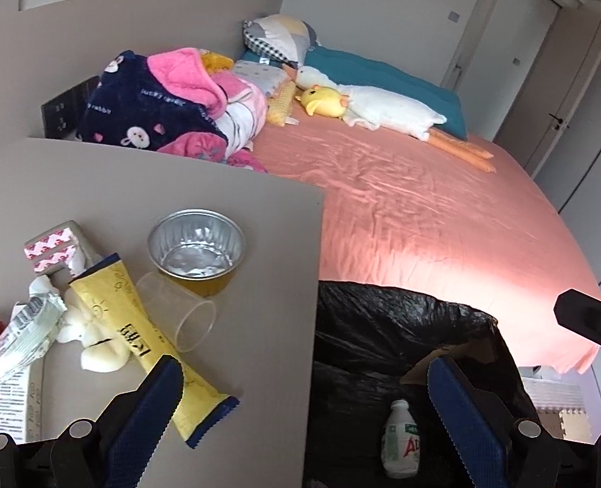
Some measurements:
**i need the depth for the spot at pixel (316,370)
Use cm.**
Approx. 50.3 cm.

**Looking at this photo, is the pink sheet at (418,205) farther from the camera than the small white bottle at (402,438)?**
Yes.

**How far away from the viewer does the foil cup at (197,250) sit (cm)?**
Approx. 29.9 cm.

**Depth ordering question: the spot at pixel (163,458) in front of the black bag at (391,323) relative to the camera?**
Yes.

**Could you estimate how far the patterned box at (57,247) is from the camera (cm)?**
Approx. 23.8 cm.

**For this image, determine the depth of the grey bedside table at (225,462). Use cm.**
Approx. 17.4 cm.

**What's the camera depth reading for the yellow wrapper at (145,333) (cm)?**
Approx. 18.8 cm.

